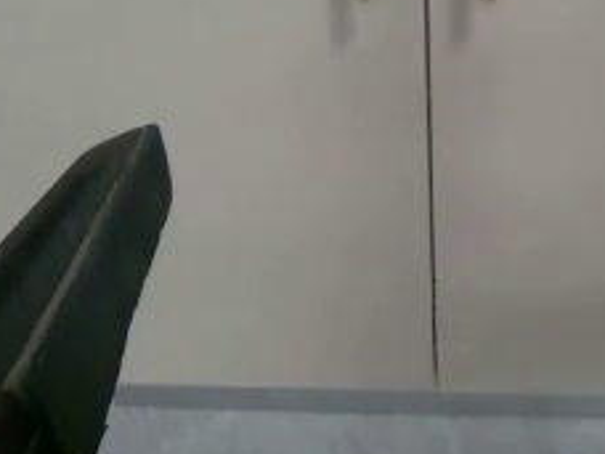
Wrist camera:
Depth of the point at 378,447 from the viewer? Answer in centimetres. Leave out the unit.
94.8
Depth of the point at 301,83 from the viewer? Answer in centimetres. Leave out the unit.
64.4
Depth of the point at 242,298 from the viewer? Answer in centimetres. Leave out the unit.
81.6
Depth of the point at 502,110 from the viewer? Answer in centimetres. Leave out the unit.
63.2
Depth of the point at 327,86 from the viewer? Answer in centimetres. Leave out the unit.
64.2
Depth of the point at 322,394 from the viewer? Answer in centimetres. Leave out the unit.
96.3
